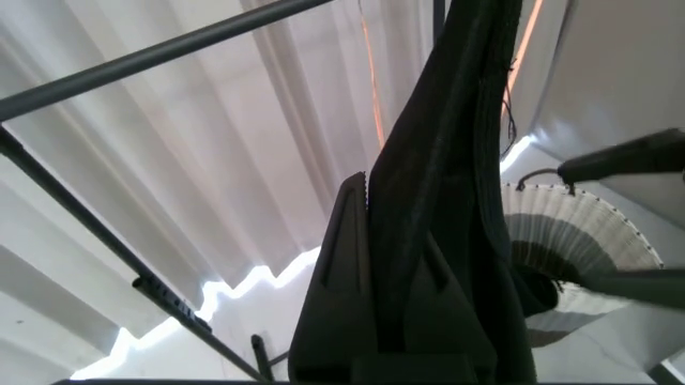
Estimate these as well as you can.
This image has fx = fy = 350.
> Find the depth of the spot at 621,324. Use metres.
About 1.080 meters from the camera.
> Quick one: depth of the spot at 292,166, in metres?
It's roughly 1.151 meters from the lens.
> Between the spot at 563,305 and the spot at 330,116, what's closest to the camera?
The spot at 563,305 is closest.
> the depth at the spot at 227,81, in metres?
0.914 meters or so.
